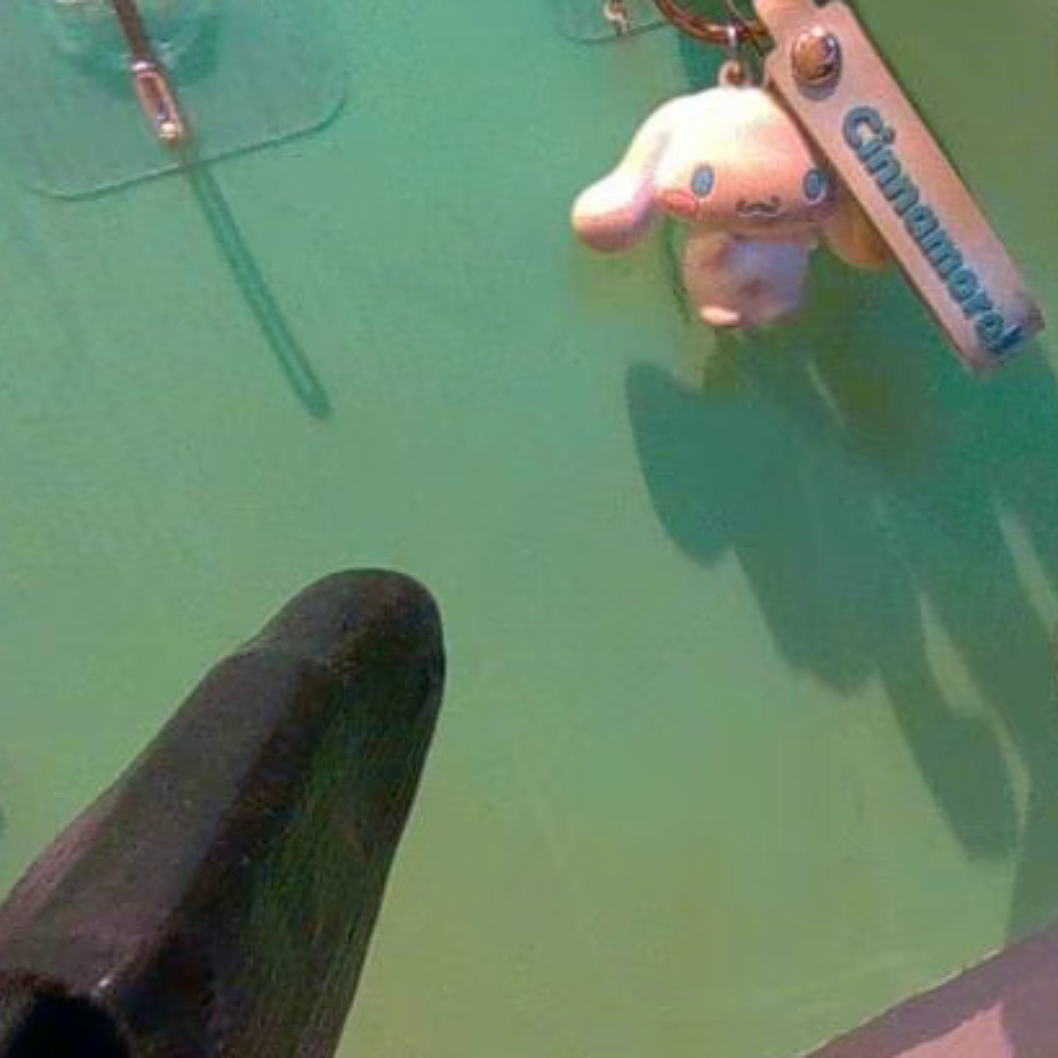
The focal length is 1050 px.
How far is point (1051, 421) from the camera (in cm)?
25.5
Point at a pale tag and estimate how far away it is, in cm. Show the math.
Pixel: (837, 86)
Endpoints: (852, 194), (934, 140)
Apparent size = √((934 - 852)² + (194 - 140)²) = 98 px
Actual size ≈ 1.5 cm
Distance = focal length · actual size / apparent size = 1050 · 1.5 / 98 = 16.1 cm
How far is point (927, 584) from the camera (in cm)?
26.3
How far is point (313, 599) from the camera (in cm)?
9.1
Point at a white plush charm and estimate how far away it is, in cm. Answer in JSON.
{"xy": [721, 158], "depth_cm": 17.2}
